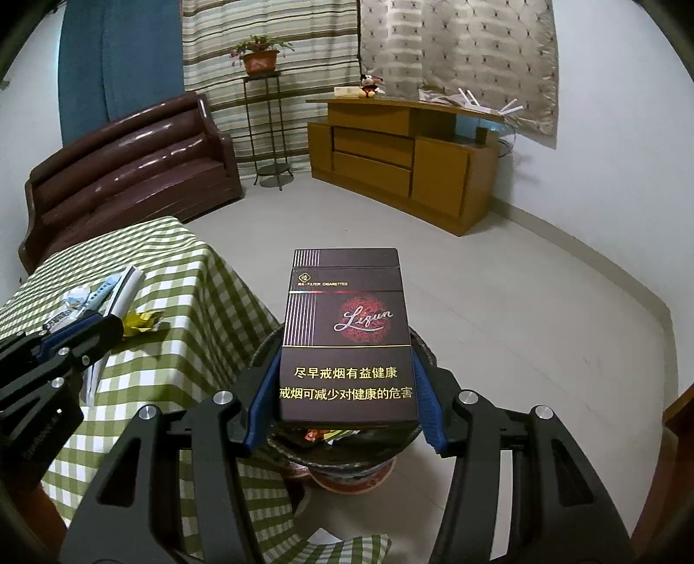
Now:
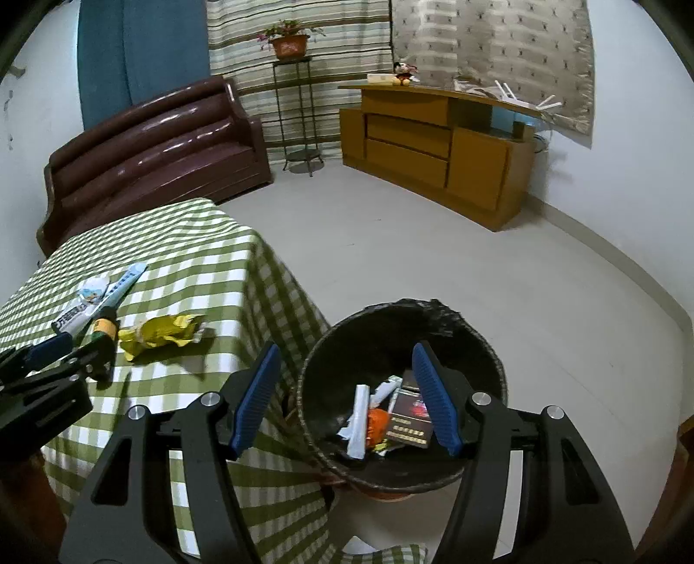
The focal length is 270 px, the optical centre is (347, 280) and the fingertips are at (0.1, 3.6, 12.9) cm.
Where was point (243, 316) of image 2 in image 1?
[194, 314]
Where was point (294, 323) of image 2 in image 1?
[248, 325]
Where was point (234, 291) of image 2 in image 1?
[187, 294]
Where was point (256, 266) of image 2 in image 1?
[209, 274]
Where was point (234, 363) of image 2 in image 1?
[183, 348]
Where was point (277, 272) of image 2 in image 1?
[229, 280]
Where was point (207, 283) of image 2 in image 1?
[167, 289]
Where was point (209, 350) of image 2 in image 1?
[165, 338]
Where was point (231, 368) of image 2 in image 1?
[180, 351]
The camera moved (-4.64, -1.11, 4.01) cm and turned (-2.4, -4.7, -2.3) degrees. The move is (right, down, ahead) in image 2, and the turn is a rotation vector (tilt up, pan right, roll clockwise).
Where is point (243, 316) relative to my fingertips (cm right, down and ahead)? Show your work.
Match in image 1: (194, 314)
Lens distortion: too large to triangulate
Depth by eye ≈ 18.6 cm
Right of the camera ≈ -7.6 cm
Down from the camera ≈ 2.7 cm
From the fingertips = (right, down, depth) - fingertips = (-7.6, 2.7, 18.6) - (0.1, 3.6, 12.9) = (-7.7, -0.9, 5.7) cm
If I closed now, would that point be between the fingertips? no
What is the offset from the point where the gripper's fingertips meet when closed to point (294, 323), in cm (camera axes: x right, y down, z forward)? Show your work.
Match in image 1: (248, 325)
Lens distortion: too large to triangulate
Depth by eye ≈ 34.7 cm
Right of the camera = (x - centre x) × depth / focal length = (294 - 347) × 34.7 / 270 = -6.8 cm
Down from the camera = (y - centre y) × depth / focal length = (323 - 280) × 34.7 / 270 = 5.5 cm
From the fingertips = (right, down, depth) - fingertips = (-6.8, 5.5, 34.7) - (0.1, 3.6, 12.9) = (-6.9, 1.9, 21.8) cm
If I closed now, would that point be between the fingertips? no
